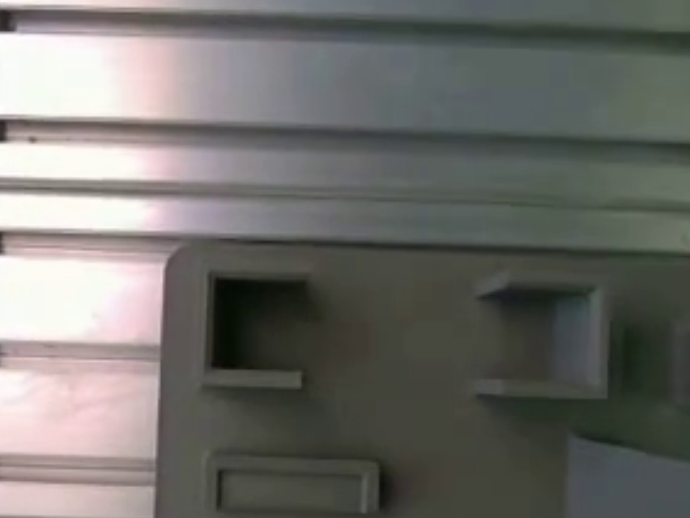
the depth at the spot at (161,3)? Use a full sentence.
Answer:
From where the picture was taken, the spot at (161,3) is about 0.347 metres away.
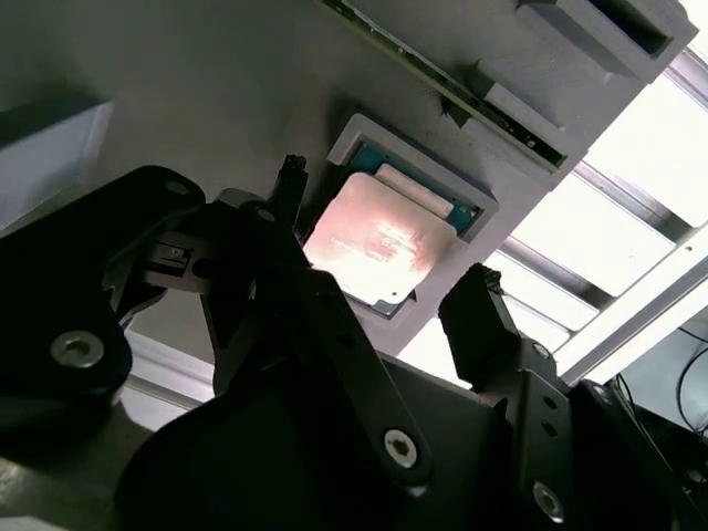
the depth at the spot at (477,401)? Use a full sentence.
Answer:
From where the picture was taken, the spot at (477,401) is about 0.091 metres away.
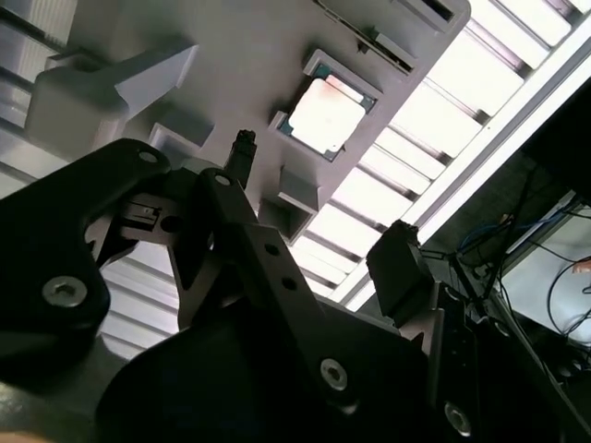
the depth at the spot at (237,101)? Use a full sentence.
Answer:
From where the picture was taken, the spot at (237,101) is about 0.264 metres away.
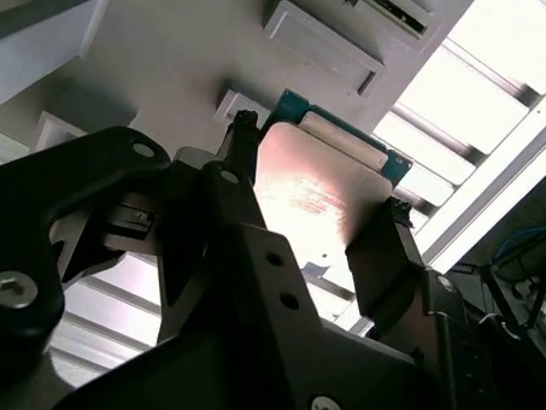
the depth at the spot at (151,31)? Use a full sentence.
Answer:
From where the picture was taken, the spot at (151,31) is about 0.226 metres away.
